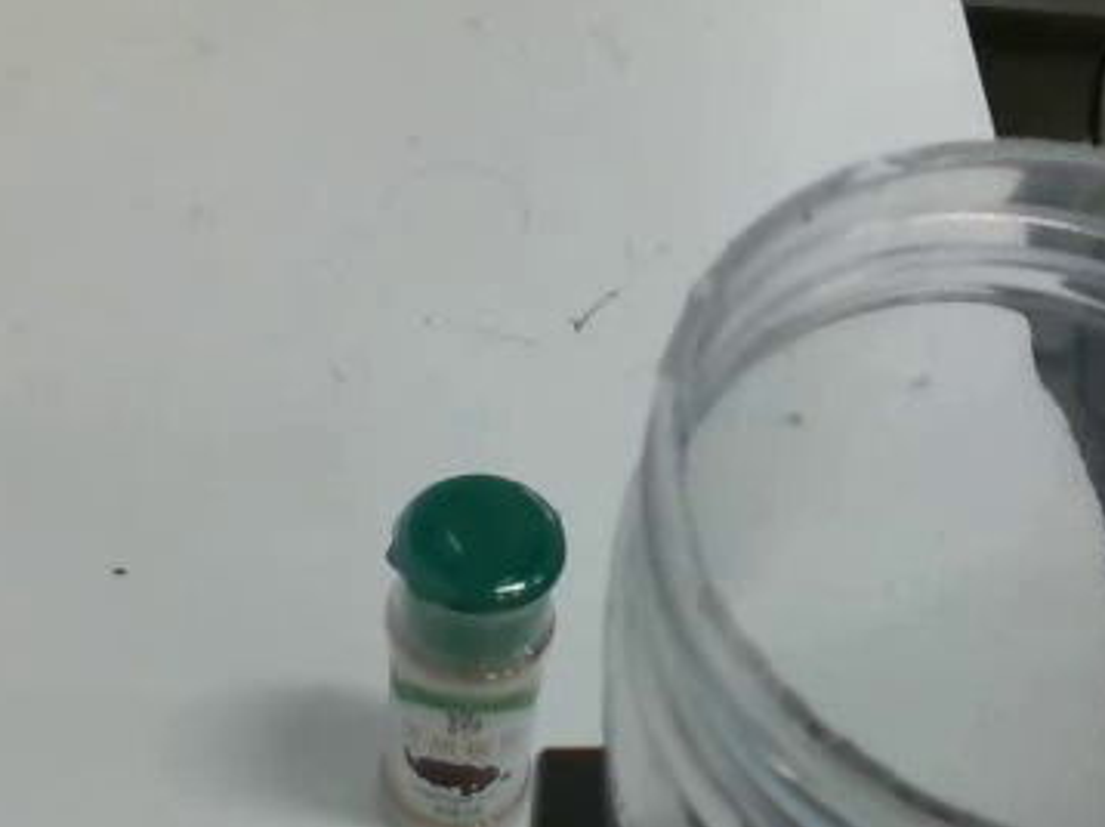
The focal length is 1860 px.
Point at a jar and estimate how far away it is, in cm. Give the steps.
Pixel: (473, 550)
Opposite edges: (390, 656), (541, 664)
Apparent span = sqrt((541 - 390)^2 + (664 - 656)^2) = 151 px
Actual span: about 3.4 cm
Depth = focal length * actual span / apparent span = 1860 * 3.4 / 151 = 41.9 cm
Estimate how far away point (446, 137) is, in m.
0.62
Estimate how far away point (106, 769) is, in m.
0.47
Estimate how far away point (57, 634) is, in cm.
49.6
